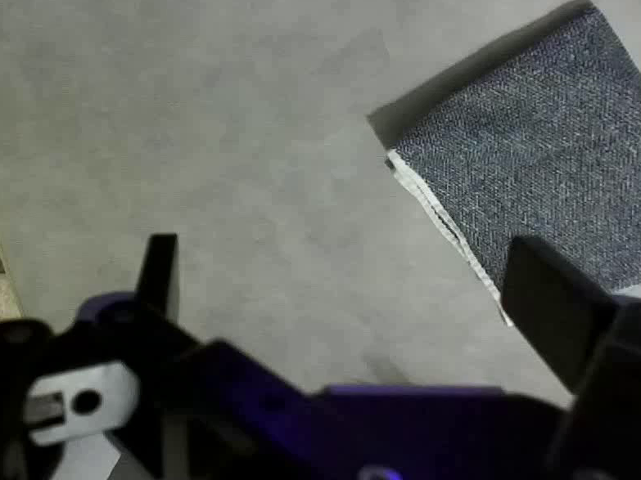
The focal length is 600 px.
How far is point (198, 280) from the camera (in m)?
0.735
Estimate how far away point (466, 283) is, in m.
0.649
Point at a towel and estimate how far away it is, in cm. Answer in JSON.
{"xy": [576, 154], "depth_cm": 53.7}
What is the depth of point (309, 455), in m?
0.073
